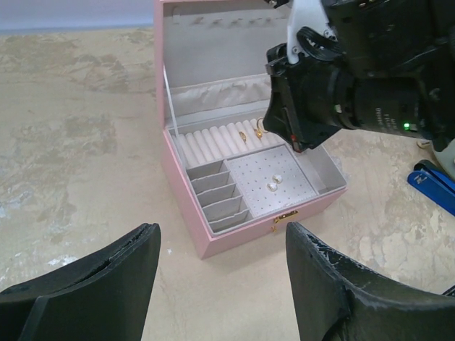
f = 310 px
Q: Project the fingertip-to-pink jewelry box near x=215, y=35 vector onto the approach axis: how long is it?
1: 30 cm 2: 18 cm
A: 1
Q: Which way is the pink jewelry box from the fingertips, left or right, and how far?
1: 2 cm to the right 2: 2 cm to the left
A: 2
